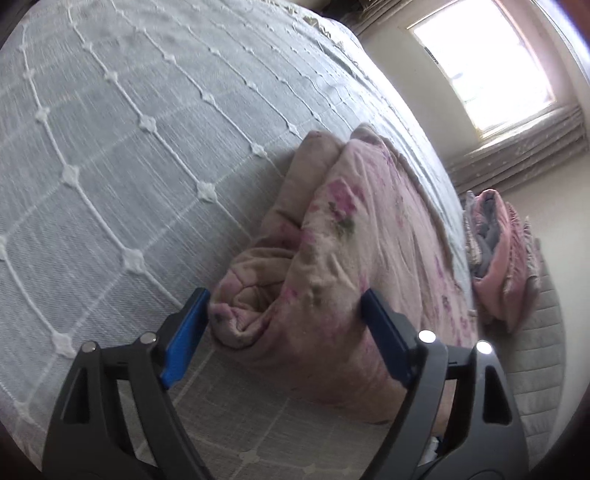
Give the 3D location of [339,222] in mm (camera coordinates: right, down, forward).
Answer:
(31, -8, 132)

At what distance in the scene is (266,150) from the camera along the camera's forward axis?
0.182m

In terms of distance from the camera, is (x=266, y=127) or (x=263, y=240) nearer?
(x=263, y=240)

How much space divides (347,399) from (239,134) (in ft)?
0.663

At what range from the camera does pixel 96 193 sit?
0.288ft

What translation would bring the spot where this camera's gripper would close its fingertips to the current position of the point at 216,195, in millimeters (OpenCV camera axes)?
(-44, -59, 7)

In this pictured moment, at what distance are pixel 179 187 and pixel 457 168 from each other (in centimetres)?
253.9

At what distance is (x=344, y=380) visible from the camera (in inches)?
3.98

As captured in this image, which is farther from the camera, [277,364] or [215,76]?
[215,76]

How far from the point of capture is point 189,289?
112 millimetres

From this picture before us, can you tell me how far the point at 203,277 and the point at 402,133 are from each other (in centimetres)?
71.6

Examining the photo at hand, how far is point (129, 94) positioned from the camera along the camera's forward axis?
0.110 m

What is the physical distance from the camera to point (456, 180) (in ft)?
6.013

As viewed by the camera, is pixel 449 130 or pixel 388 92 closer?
pixel 388 92

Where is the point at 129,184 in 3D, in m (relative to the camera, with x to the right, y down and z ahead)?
(-0.087, -0.028, 0.102)

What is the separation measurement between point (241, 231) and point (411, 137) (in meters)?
0.816

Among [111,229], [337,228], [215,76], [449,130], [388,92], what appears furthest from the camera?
[449,130]

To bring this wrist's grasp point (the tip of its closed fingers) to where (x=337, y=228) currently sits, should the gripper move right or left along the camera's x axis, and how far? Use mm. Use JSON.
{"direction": "right", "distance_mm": 30}

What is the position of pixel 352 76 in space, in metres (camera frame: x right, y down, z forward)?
(0.183, -0.438, 0.498)

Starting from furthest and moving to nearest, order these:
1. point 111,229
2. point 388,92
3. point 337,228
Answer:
point 388,92 > point 337,228 > point 111,229

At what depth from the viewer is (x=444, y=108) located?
1.584 metres

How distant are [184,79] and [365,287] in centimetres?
21.1

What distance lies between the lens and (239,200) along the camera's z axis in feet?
0.489

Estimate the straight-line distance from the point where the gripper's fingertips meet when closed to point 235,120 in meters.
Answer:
0.142

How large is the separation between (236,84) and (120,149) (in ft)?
0.455

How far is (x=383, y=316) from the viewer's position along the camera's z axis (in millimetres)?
92

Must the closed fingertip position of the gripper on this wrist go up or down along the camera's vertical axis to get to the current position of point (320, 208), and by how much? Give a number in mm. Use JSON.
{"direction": "up", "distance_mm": 51}
